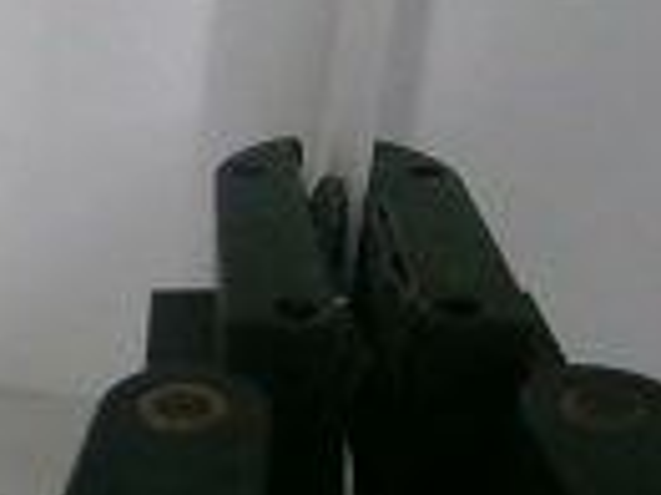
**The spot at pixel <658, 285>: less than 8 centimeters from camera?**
nope

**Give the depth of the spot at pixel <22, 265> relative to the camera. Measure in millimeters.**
170 millimeters

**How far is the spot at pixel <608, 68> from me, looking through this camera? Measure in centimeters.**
18.1 centimeters

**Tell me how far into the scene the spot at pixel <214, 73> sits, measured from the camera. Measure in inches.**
6.7 inches

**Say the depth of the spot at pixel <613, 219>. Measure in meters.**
0.184 meters

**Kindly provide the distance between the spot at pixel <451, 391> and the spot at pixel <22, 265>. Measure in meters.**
0.106 meters

